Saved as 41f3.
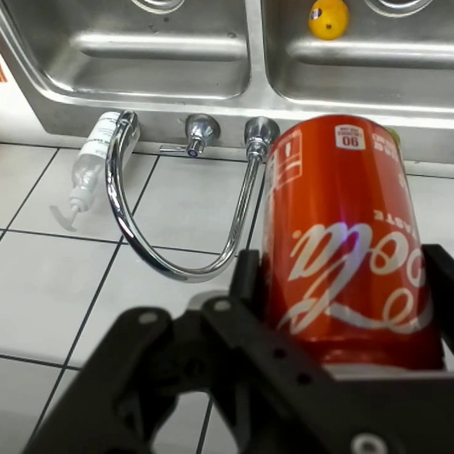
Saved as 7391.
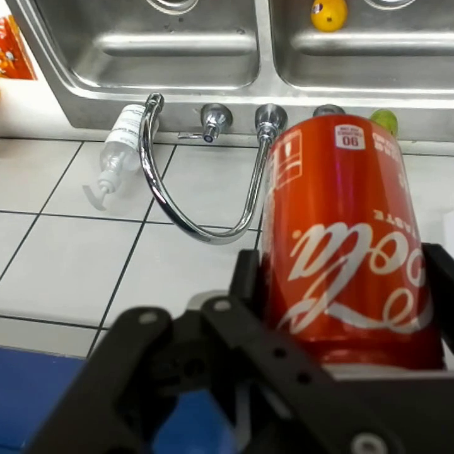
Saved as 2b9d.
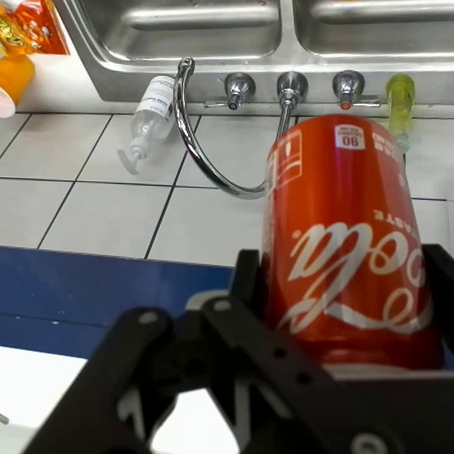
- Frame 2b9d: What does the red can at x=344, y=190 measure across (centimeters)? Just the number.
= 5
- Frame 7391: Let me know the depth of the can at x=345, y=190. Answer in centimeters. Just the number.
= 15
